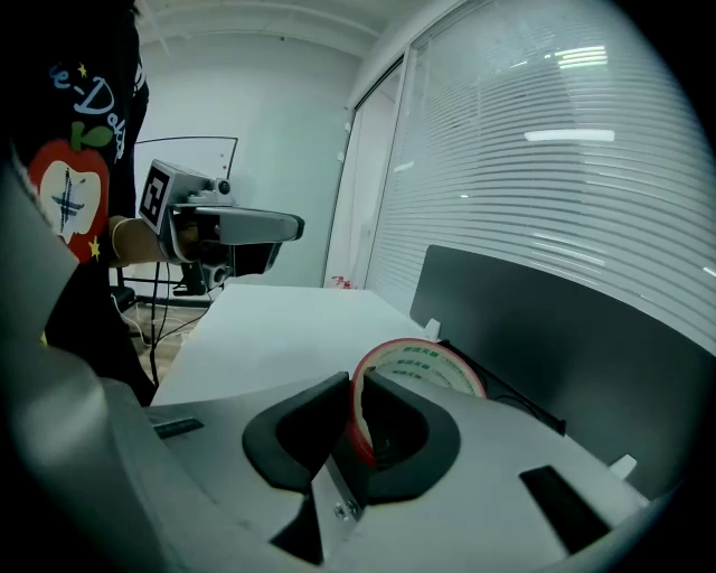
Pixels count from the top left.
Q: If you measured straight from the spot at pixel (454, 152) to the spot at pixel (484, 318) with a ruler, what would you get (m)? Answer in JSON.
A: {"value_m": 0.500}
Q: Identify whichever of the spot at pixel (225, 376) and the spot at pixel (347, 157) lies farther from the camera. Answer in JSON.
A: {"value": "spot at pixel (347, 157)"}
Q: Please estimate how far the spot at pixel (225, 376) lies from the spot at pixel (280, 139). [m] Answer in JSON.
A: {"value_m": 1.816}
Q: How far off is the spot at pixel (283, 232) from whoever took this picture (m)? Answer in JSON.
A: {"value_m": 0.145}
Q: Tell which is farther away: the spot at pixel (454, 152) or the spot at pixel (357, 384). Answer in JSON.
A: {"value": "spot at pixel (454, 152)"}
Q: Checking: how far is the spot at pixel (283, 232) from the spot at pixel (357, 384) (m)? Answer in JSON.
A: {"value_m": 0.140}
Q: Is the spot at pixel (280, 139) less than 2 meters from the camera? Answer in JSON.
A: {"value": true}
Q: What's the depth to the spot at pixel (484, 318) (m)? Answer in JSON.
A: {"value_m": 0.307}
